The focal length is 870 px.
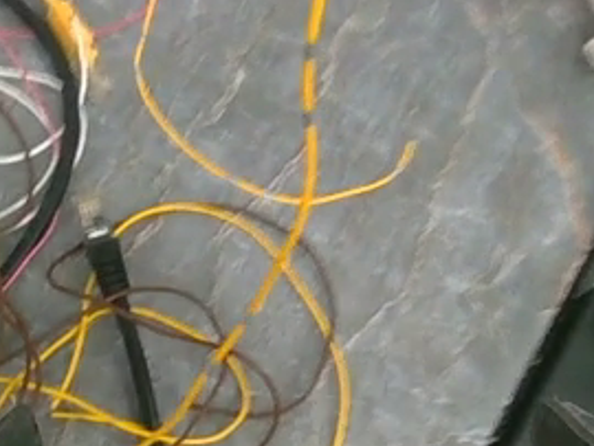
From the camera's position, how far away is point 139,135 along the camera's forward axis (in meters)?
0.369

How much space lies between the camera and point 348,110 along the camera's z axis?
407 millimetres

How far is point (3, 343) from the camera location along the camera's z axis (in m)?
0.312

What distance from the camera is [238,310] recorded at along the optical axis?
34.8 centimetres

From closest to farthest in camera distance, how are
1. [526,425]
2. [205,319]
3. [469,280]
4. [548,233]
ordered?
[205,319]
[526,425]
[469,280]
[548,233]

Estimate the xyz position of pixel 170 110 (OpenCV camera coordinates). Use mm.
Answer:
(-55, -47, 379)

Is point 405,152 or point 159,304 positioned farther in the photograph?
point 405,152

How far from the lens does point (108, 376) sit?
1.048 feet

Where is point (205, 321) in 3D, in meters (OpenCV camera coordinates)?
(-0.036, 0.040, 0.342)

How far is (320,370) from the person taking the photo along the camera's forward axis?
34.6 centimetres

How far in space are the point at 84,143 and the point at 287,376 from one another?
0.126 metres

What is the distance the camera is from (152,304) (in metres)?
0.338

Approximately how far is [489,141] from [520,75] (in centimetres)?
4.8

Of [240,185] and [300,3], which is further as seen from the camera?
[300,3]

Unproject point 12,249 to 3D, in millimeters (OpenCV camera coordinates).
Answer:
(-109, 10, 328)

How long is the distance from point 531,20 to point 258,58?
15.8 centimetres

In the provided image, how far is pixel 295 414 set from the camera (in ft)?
1.103

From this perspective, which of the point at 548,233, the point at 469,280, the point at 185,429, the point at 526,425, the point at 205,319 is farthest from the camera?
the point at 548,233

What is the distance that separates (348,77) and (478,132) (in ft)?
0.226

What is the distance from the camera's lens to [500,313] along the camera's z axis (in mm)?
385

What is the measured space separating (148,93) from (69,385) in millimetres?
135

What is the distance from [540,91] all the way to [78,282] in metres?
0.255
